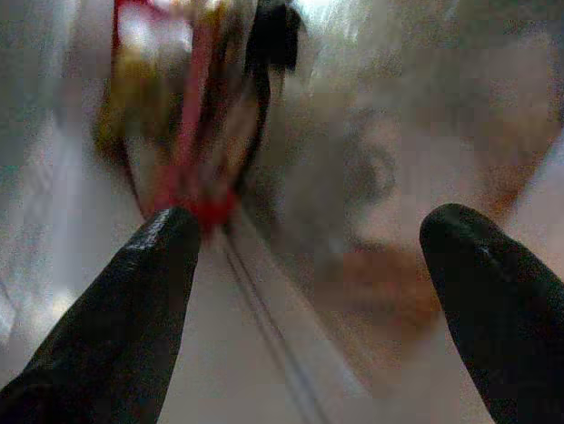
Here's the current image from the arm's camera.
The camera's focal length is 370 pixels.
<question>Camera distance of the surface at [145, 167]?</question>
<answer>About 333 mm</answer>
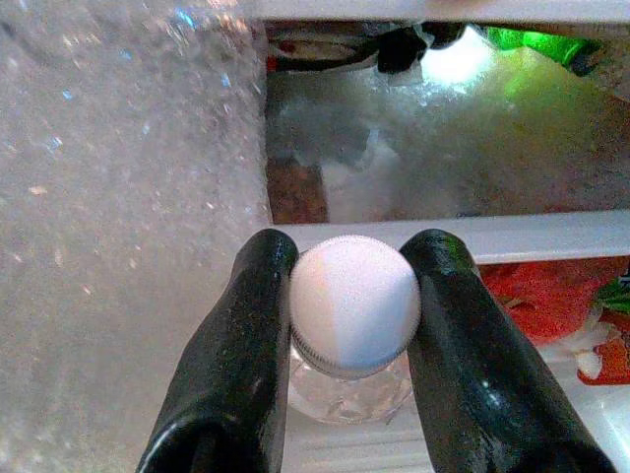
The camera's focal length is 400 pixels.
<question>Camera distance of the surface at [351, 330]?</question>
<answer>About 79 mm</answer>
